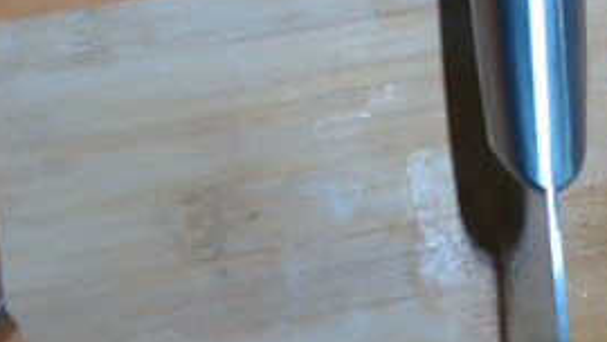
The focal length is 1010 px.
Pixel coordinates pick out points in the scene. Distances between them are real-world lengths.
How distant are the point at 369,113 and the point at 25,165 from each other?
9.2 centimetres

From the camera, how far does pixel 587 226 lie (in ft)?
0.851

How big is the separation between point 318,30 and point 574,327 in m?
0.103

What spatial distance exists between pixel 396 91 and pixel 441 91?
1.2 cm

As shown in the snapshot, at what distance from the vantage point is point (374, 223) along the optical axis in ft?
0.875

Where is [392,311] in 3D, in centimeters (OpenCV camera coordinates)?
(2.3, 3.7, 26.4)

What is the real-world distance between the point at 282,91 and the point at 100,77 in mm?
49

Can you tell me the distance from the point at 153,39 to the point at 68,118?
0.031 metres

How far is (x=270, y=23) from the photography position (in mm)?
275

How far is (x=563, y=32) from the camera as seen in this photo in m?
0.181

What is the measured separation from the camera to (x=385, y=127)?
0.269 m

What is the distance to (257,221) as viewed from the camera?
0.883 ft

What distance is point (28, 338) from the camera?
26.9 centimetres

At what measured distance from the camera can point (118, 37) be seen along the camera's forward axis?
277 mm

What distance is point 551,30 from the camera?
0.180 metres

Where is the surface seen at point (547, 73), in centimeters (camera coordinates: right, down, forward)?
(4.4, -1.8, 18.0)

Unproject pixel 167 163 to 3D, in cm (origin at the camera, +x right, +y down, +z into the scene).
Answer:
(-3.6, -0.2, 27.3)
